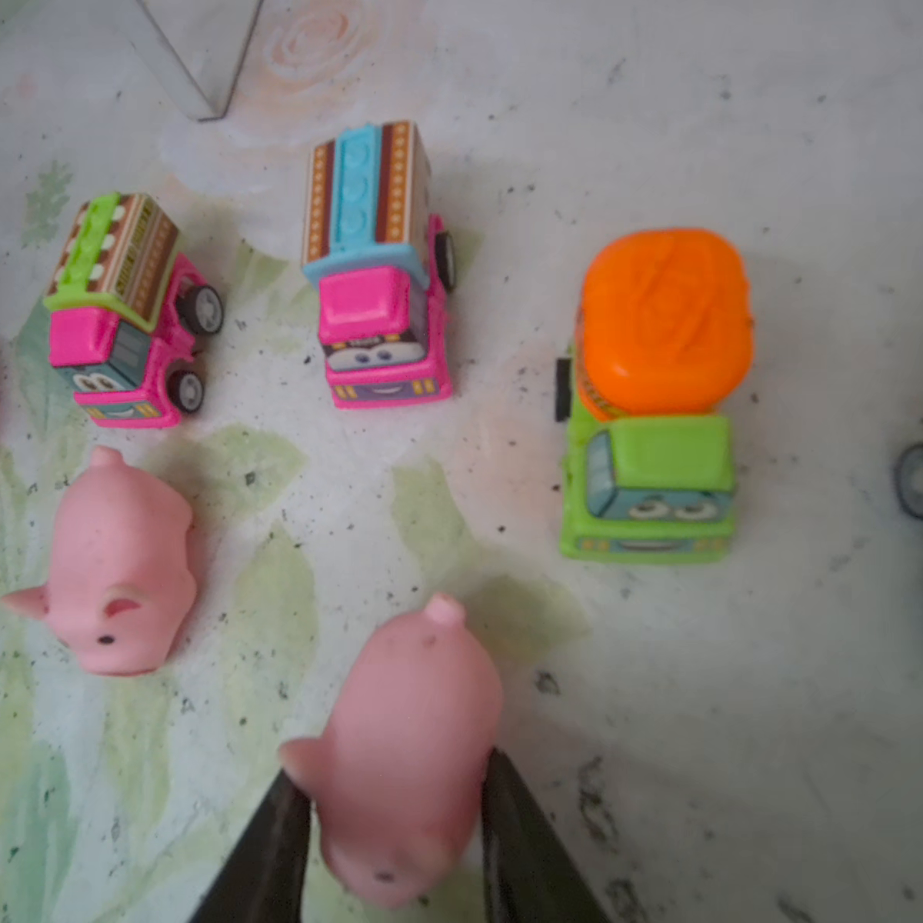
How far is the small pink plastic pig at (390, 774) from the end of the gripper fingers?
roughly 1.5 cm
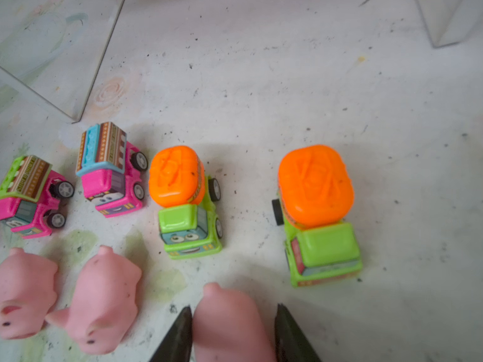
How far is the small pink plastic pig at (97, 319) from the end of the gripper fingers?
roughly 6.4 cm
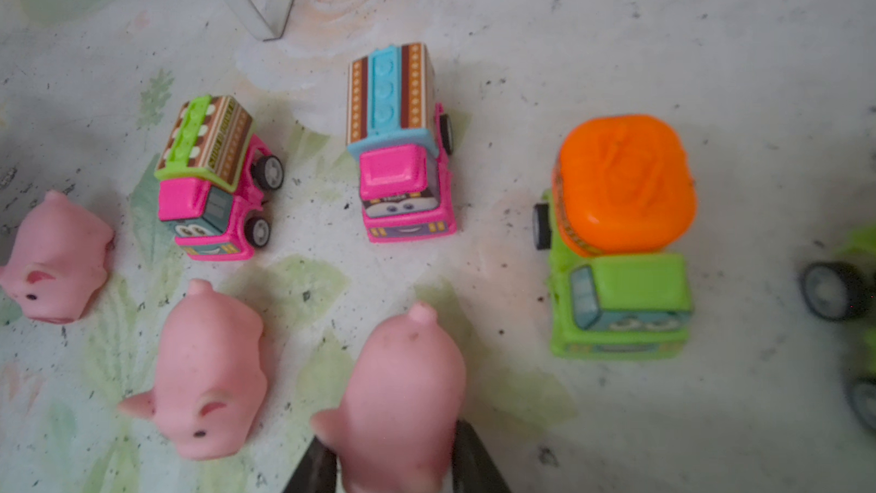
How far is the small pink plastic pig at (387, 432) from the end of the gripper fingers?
roughly 1.5 cm
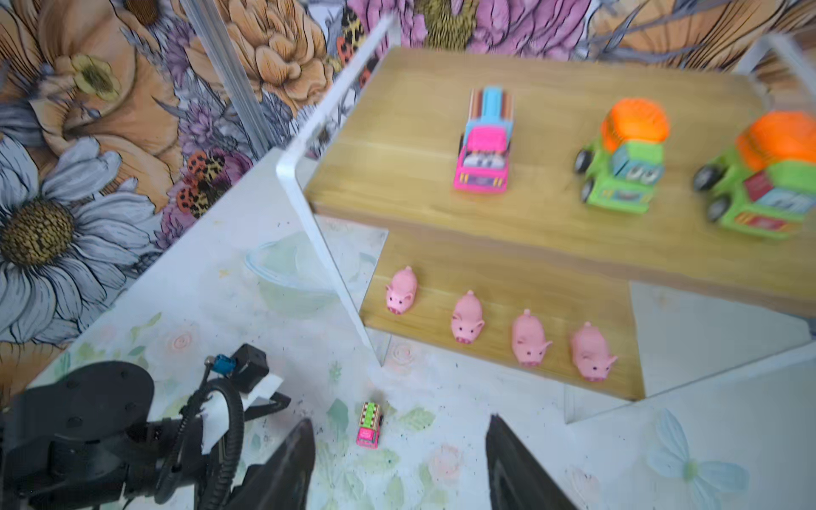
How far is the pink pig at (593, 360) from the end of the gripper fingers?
roughly 24.5 cm
